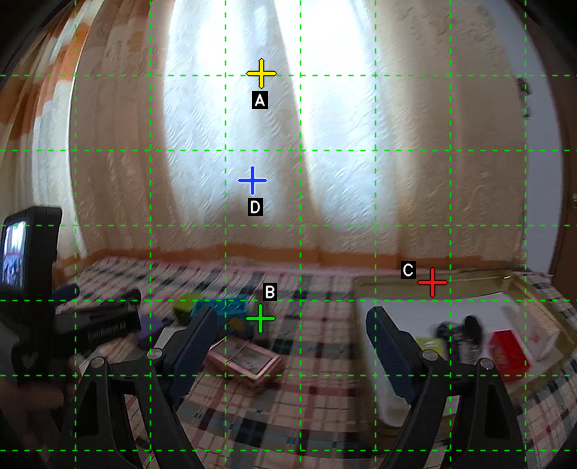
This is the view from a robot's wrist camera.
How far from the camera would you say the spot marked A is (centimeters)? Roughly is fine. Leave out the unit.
27
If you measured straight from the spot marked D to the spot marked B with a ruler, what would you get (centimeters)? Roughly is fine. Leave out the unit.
24
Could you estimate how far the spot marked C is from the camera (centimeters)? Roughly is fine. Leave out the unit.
26
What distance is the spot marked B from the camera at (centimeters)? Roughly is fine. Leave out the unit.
24
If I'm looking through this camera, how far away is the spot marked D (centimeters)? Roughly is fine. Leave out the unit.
37
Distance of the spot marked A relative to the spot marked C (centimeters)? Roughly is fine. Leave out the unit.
40
